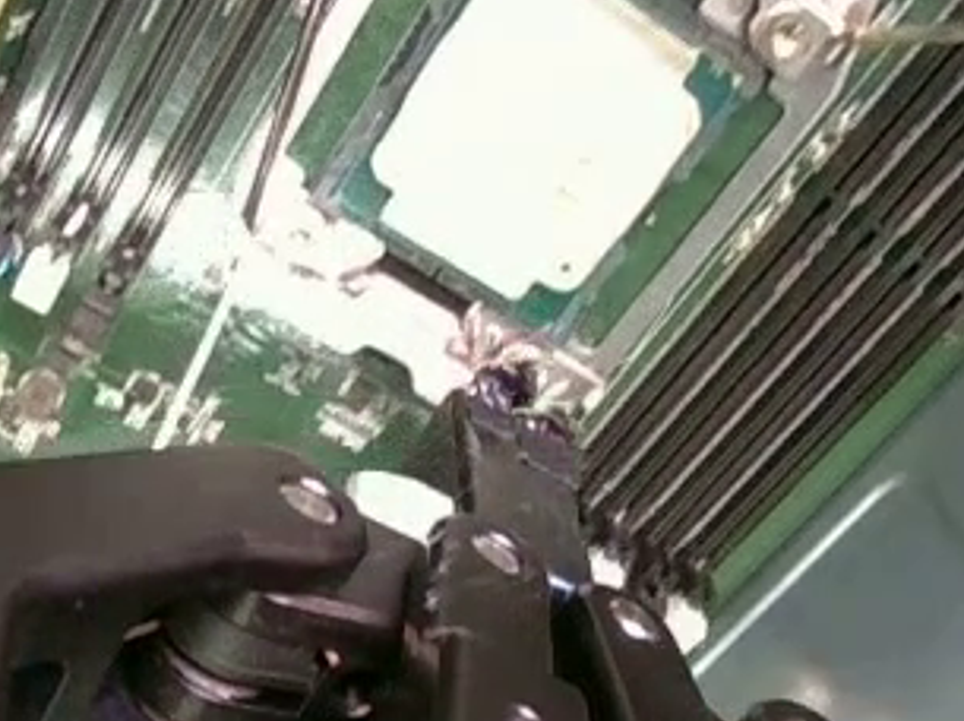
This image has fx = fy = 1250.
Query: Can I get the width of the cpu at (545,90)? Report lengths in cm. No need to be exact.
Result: Looks like 4 cm.
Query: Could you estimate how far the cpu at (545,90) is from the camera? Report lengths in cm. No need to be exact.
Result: Roughly 20 cm from the viewpoint.
